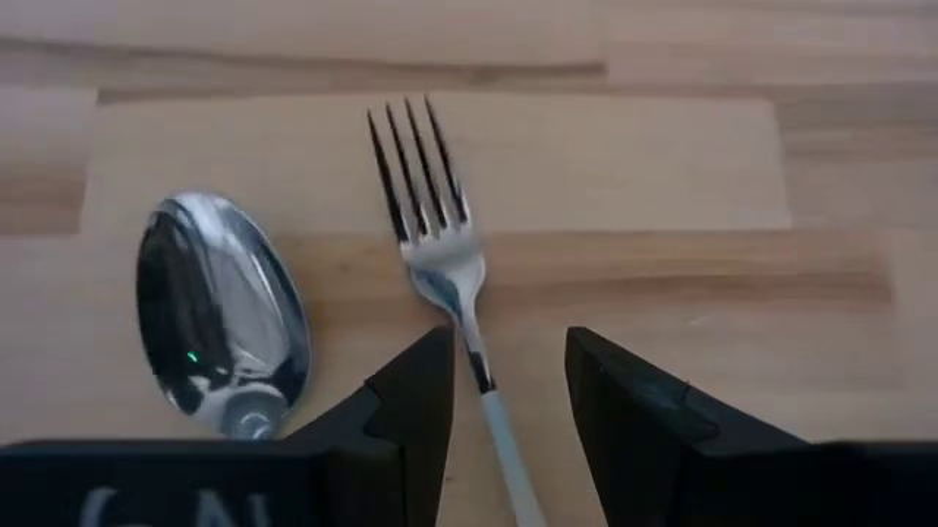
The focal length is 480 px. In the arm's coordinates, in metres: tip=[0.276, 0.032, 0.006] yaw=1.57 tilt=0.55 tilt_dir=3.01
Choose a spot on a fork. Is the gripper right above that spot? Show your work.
Fork: at (444, 261)
Spot straight below the gripper: (507, 351)
Offset right in the picture ≈ -0.016 m
Offset up in the picture ≈ 0.024 m
Picture right, in the arm's axes = (cos(yaw), sin(yaw)) = (cos(1.57), sin(1.57)) = (0.001, 1.000)
Picture up, in the arm's axes = (-sin(yaw), cos(yaw)) = (-1.000, 0.001)
Move = offset right × picture right + offset up × picture up = -0.016 × (0.001, 1.000) + 0.024 × (-1.000, 0.001) = (-0.024, -0.016) m
Target = tip + move = (0.276, 0.032) + (-0.024, -0.016) = (0.252, 0.016) m
Length of the move = √((-0.024)² + (-0.016)²) = 0.029 m
Lined up (within 0.02 m)? 0.029 ≥ 0.02, so no
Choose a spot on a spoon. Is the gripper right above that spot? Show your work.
Spoon: at (222, 314)
Spot straight below the gripper: (507, 351)
Offset right in the picture ≈ -0.067 m
Offset up in the picture ≈ 0.009 m
Picture right, in the arm's axes = (cos(yaw), sin(yaw)) = (cos(1.57), sin(1.57)) = (0.001, 1.000)
Picture up, in the arm's axes = (-sin(yaw), cos(yaw)) = (-1.000, 0.001)
Move = offset right × picture right + offset up × picture up = -0.067 × (0.001, 1.000) + 0.009 × (-1.000, 0.001) = (-0.009, -0.067) m
Target = tip + move = (0.276, 0.032) + (-0.009, -0.067) = (0.267, -0.035) m
Length of the move = √((-0.009)² + (-0.067)²) = 0.068 m
Lined up (within 0.02 m)? 0.068 ≥ 0.02, so no
